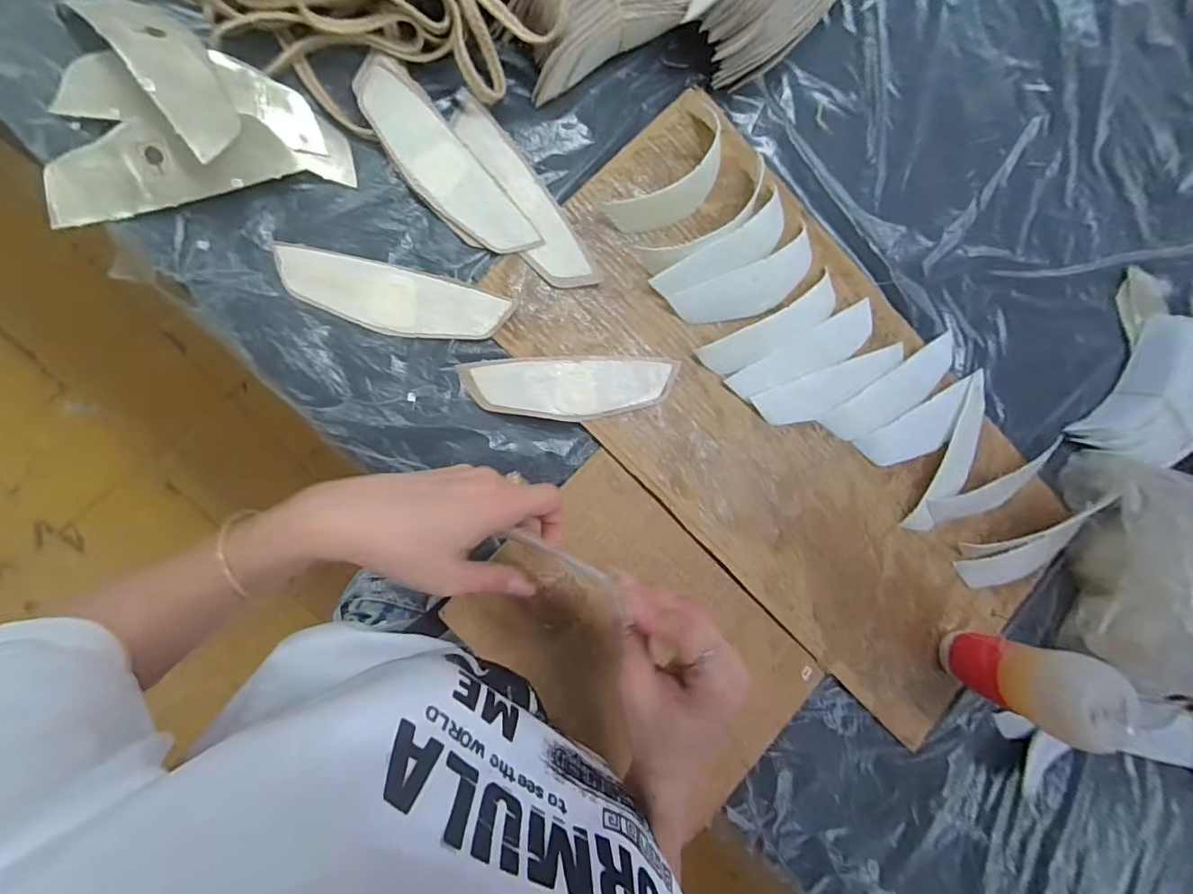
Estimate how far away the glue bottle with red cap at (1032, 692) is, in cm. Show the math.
Edges: (942, 639), (1136, 727)
Physical size ≈ 17.8 cm
Size in the image = √((1136 − 942)² + (727 − 639)²) = 213 px
Focal length ≈ 510 px
Distance from the camera = focal length × physical size / size in the image = 510 × 17.8 / 213 = 42.6 cm
